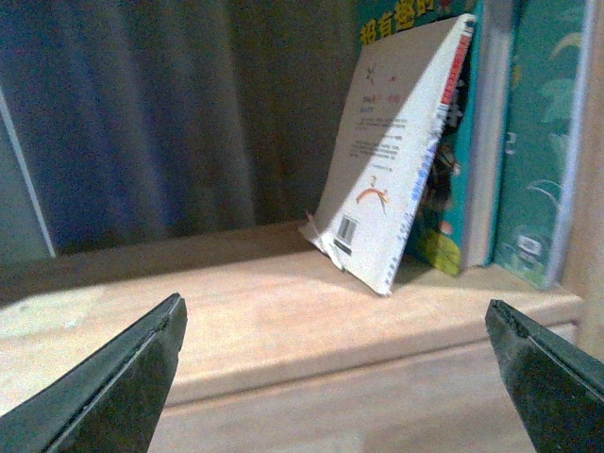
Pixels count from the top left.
What depth would a depth sensor at the camera report for the teal books seen at (528, 142), in cm? Write numbers in words. Answer: twenty-seven centimetres
Depth check: which is nearer the camera, the white book seen at (392, 160) or the point at (159, 344)? Answer: the point at (159, 344)
What's the camera's distance to the point at (411, 72), in cm? Write numbers in words. Answer: twenty-nine centimetres
What is the depth value of the point at (497, 184), in cm? Write numbers in words. Answer: thirty centimetres
